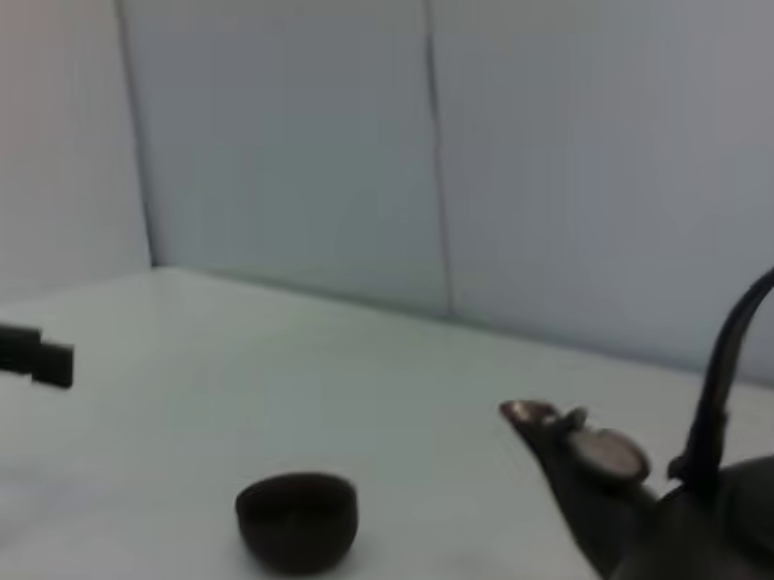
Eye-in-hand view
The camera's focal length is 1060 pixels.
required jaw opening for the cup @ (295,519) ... 4.8 cm
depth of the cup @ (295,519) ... 45.2 cm
